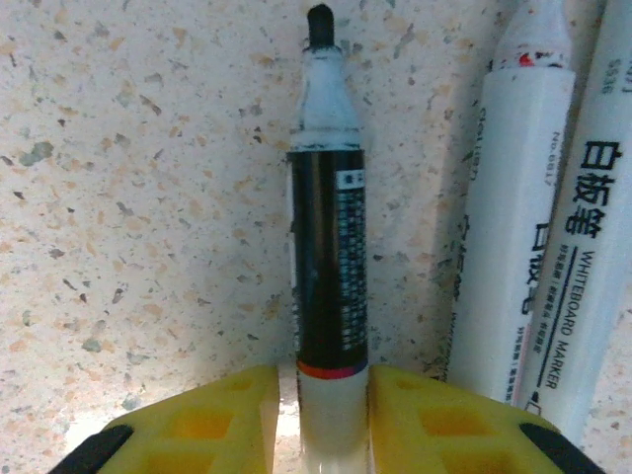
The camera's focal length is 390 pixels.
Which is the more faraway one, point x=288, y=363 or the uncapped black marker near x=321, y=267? point x=288, y=363
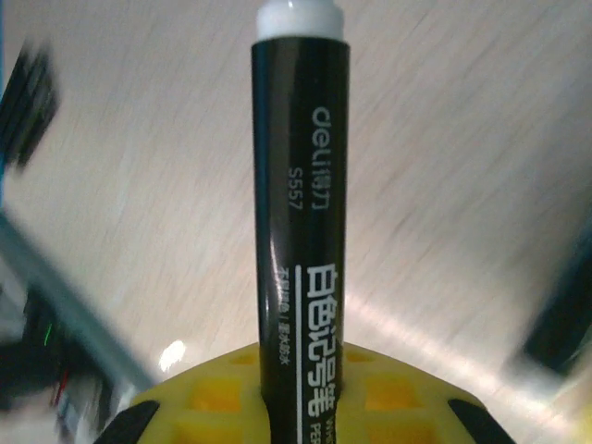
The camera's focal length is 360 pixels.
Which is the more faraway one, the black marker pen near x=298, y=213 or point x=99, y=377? point x=99, y=377
